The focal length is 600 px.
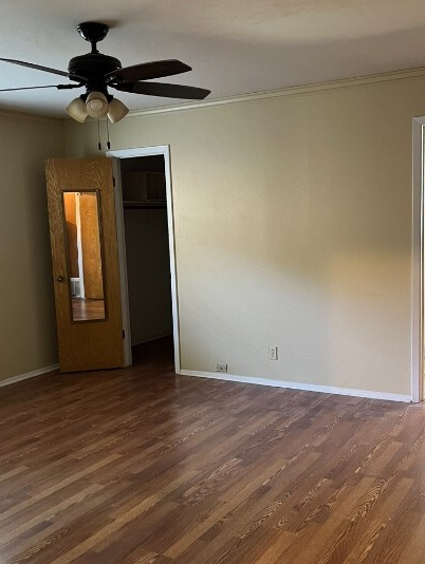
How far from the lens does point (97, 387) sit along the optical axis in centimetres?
544

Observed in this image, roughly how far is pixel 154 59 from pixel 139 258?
350 cm

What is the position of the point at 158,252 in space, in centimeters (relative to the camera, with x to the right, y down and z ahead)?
(-68, -37, 751)

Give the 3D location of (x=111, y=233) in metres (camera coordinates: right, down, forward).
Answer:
(-1.00, -0.47, 5.89)

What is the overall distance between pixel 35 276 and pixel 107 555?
3784mm

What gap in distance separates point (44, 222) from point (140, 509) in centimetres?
373

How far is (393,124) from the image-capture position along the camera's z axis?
4546 millimetres

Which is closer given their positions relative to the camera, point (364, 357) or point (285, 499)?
point (285, 499)

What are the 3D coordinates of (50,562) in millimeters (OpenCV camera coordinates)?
(-716, 1239, 2629)

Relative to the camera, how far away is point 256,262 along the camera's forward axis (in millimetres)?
5265

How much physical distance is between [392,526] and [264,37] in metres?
2.74

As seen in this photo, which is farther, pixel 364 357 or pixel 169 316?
pixel 169 316

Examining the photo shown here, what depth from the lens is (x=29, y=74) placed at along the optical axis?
4.18 metres

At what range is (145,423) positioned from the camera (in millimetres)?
4409

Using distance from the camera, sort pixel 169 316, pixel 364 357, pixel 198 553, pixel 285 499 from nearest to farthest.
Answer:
pixel 198 553 → pixel 285 499 → pixel 364 357 → pixel 169 316

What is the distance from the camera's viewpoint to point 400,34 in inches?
140

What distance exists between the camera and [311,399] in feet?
15.9

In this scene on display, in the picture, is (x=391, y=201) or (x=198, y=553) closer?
(x=198, y=553)

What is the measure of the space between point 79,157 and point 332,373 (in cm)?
323

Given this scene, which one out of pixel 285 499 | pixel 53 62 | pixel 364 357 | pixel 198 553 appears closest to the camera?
pixel 198 553

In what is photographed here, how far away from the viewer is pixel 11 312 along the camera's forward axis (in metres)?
5.70

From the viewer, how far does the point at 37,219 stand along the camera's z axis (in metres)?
5.99

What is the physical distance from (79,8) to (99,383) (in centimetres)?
349
